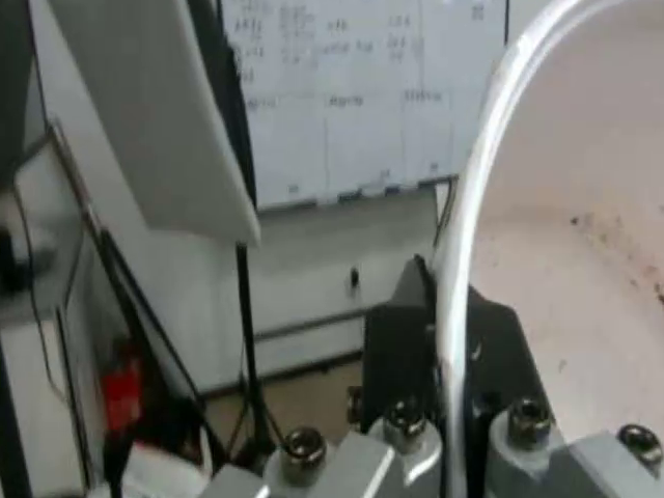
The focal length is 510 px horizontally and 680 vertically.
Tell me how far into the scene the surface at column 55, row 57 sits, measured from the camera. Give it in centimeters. Approximately 237 cm.
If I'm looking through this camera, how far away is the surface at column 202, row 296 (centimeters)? Approximately 278 cm.
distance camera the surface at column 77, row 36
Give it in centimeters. Approximately 145 cm.
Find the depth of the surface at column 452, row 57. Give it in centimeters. Approximately 284 cm.
